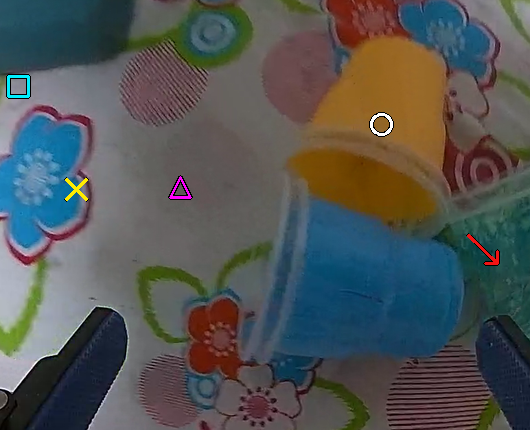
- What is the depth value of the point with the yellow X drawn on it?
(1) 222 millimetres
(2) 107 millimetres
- 1
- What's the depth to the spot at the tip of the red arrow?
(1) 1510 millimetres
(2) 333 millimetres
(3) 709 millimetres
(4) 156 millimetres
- 4
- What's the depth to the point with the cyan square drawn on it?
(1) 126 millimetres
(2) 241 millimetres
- 2
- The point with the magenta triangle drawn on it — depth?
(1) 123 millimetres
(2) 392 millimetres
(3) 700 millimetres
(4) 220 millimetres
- 4
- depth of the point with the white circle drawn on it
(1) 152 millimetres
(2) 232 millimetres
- 1
